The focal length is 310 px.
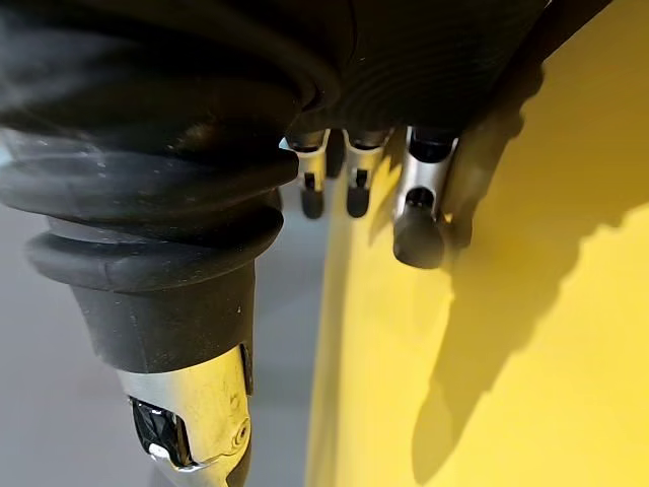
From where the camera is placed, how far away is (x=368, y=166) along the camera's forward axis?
0.554 ft

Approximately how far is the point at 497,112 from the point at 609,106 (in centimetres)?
4.0

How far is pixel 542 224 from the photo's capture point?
97 mm

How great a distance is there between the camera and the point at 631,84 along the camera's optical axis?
0.069 m

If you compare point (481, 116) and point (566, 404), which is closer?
point (566, 404)

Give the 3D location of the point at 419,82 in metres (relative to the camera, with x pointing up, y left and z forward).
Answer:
(0.048, -0.029, 0.085)

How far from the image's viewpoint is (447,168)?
126 millimetres

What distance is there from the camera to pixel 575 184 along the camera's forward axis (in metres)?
0.085

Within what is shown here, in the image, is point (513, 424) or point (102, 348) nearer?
point (102, 348)

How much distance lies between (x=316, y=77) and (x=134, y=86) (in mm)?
35

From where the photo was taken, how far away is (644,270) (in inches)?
2.60

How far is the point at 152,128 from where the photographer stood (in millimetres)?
48

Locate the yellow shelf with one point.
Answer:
(537, 305)

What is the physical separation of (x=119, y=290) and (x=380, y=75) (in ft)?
0.264

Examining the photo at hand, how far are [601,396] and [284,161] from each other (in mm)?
96

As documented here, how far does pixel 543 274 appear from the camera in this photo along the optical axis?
9.6 cm

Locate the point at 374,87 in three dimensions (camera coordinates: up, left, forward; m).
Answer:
(0.047, -0.016, 0.084)
